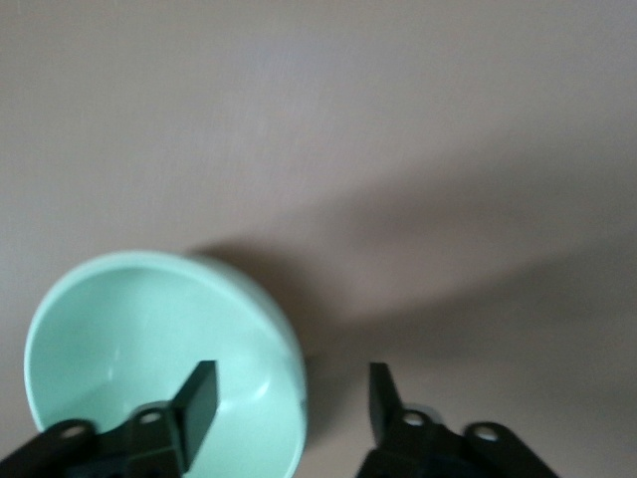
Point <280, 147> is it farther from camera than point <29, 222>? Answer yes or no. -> no
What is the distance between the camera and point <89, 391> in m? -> 0.204m
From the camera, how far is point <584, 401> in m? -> 0.194m
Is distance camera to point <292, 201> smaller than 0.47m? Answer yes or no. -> yes
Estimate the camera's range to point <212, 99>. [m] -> 0.199m
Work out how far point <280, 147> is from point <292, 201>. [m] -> 0.028m
